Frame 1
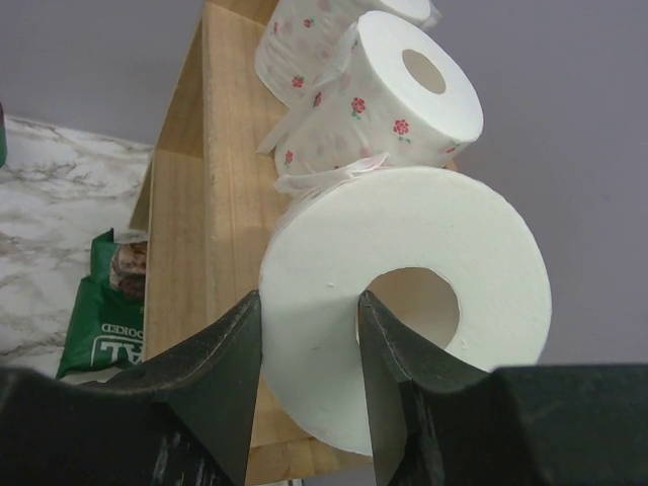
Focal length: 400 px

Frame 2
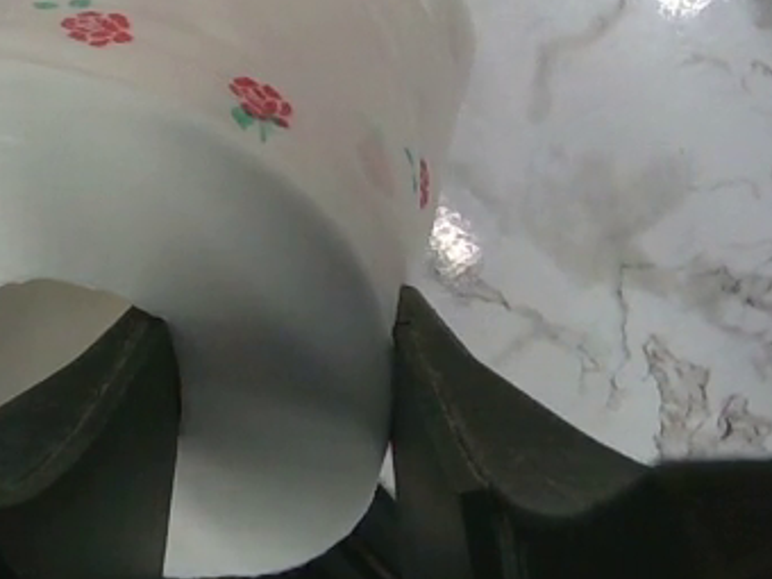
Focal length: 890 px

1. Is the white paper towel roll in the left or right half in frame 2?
Left.
